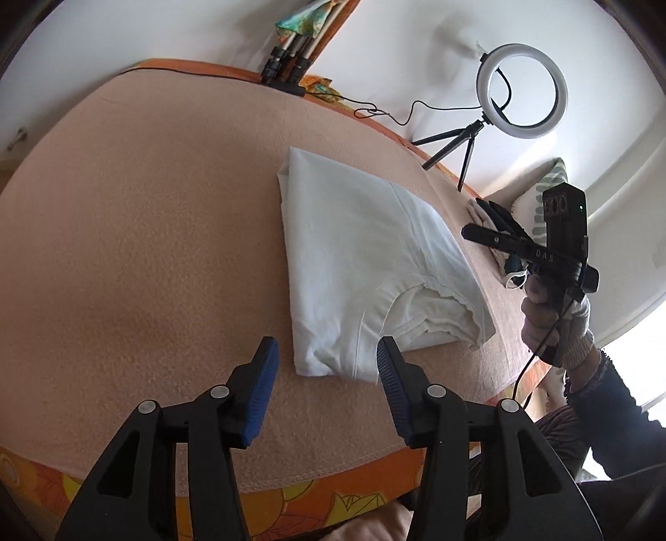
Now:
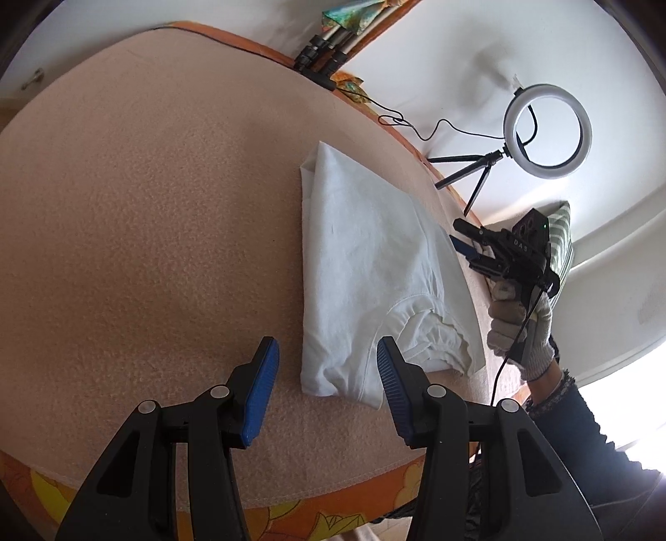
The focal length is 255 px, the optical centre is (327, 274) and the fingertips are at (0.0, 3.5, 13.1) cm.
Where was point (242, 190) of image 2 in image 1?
[225, 205]
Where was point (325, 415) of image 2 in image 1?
[327, 395]
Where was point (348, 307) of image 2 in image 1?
[332, 292]
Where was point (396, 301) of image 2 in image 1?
[382, 280]
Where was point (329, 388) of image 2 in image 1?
[321, 368]
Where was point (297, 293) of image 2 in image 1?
[285, 286]
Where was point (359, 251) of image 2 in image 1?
[340, 240]
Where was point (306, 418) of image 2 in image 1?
[308, 399]
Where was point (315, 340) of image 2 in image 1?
[302, 325]
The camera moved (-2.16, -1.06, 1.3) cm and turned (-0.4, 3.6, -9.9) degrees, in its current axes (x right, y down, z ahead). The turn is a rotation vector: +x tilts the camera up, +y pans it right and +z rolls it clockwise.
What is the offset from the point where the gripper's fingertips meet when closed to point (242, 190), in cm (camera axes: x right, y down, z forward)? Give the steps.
Match in image 1: (225, 205)
Lens distortion: too large to triangulate
Depth by eye: about 16.5 cm
Right of the camera: about -5.9 cm
Down from the camera: about -5.9 cm
Offset = (right, down, depth) - fingertips = (-5.9, -5.9, 16.5) - (0.0, 3.5, 13.1) = (-5.9, -9.4, 3.4) cm
Is that point where the fingertips would close? no
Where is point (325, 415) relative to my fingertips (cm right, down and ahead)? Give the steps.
Match in image 1: (327, 395)
Lens distortion: large, but it mostly cancels out here
Without the rotation = (327, 395) rotated by (0.4, -3.6, 9.9) degrees = (290, 390)
Parallax in x = 290 - 325 = -35 px
Pixels from centre = 290 - 327 = -37 px
Depth = (focal length * move right - pixels from centre * move ahead) / parallax = (255 * (-2.16) - (-37) * 1.3) / (-35) = (-550.8 - (-48.1)) / (-35) = -502.7 / (-35) = 14.4 cm
Right of the camera: about -0.1 cm
Down from the camera: about 9.0 cm
Offset = (right, down, depth) - fingertips = (-0.1, 9.0, 14.4) - (0.0, 3.5, 13.1) = (-0.1, 5.5, 1.3) cm
Is that point where the fingertips would close? no
